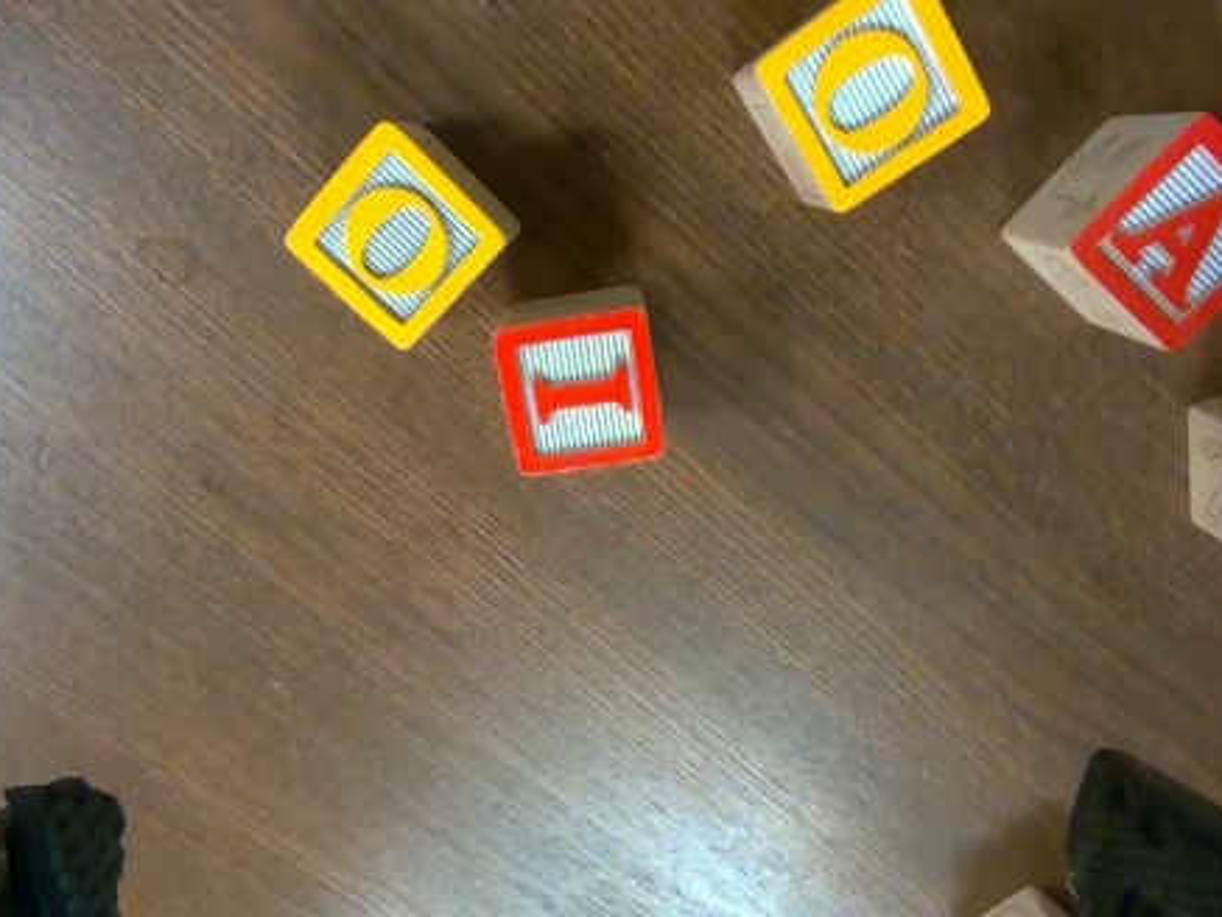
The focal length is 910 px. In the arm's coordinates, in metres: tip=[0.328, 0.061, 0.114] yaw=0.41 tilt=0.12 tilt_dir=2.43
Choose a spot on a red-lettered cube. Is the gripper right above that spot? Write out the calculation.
Red-lettered cube: pixel (574, 339)
Where the gripper would land: (591, 469)
Offset right in the picture: about -0.003 m
Offset up in the picture: about 0.036 m
Picture right, in the arm's axes = (cos(yaw), sin(yaw)) = (cos(0.41), sin(0.41)) = (0.917, 0.399)
Picture up, in the arm's axes = (-sin(yaw), cos(yaw)) = (-0.399, 0.917)
Move = offset right * picture right + offset up * picture up = -0.003 * (0.917, 0.399) + 0.036 * (-0.399, 0.917) = (-0.017, 0.032) m
New position = tip + move = (0.328, 0.061) + (-0.017, 0.032) = (0.311, 0.093) m
Distance to move = sqrt((-0.017)^2 + 0.032^2) = 0.036 m
Lined up (within 0.02 m)? 0.036 >= 0.02, so no
